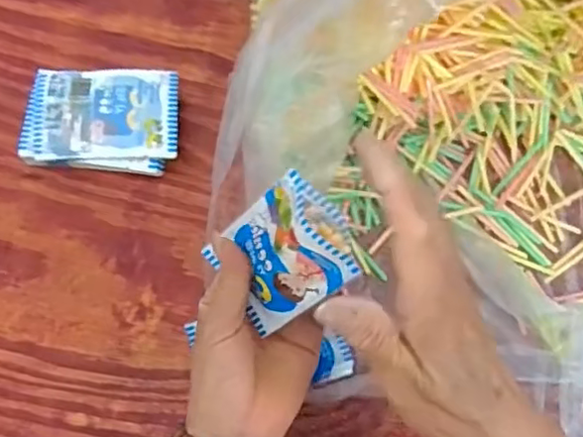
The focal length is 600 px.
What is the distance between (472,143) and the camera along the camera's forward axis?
1.526 feet

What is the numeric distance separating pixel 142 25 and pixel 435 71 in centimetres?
23.7

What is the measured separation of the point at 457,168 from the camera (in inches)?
18.04

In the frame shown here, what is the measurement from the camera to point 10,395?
16.53 inches

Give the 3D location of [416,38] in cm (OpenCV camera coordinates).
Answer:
(8.7, -12.5, 43.1)

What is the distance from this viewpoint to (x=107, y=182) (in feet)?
1.513

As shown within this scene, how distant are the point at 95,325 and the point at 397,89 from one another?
27.7 centimetres

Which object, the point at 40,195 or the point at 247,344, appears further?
the point at 40,195

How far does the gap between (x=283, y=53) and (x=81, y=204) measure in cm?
19.5

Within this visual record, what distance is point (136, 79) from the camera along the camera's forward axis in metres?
0.454

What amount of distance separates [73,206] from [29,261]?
0.052 meters

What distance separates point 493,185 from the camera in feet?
1.511

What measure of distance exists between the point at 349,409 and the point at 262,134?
200 millimetres

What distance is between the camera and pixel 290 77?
38.7 cm

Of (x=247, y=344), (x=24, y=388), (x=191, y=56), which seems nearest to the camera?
(x=247, y=344)

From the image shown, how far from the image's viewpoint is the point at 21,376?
42.3 cm

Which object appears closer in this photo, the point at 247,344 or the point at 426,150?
the point at 247,344

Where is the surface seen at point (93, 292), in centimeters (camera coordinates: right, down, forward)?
(-14.6, 5.5, 43.8)

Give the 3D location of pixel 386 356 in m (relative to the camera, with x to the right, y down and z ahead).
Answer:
(0.042, 0.062, 0.266)

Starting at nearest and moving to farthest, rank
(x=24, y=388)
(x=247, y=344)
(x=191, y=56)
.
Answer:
(x=247, y=344), (x=24, y=388), (x=191, y=56)

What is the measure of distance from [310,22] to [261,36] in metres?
0.031

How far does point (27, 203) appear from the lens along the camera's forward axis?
1.492 ft

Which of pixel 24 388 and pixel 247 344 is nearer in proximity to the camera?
pixel 247 344
